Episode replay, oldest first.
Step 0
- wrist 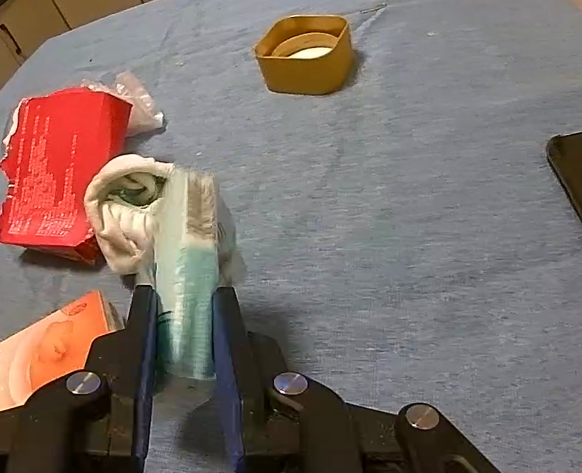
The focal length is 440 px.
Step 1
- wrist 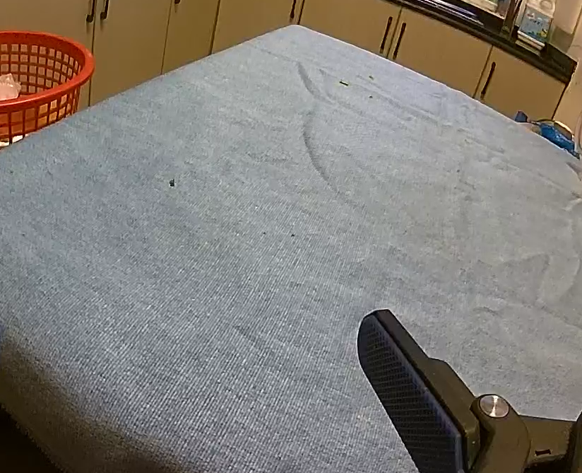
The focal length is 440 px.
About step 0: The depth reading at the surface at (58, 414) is 2.6 in.
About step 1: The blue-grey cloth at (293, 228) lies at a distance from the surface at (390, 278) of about 2.7 in.
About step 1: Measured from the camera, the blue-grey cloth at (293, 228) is 10.5 in away.
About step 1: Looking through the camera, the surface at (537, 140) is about 25.7 in away.
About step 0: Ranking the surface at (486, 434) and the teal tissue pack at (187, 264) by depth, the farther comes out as the surface at (486, 434).
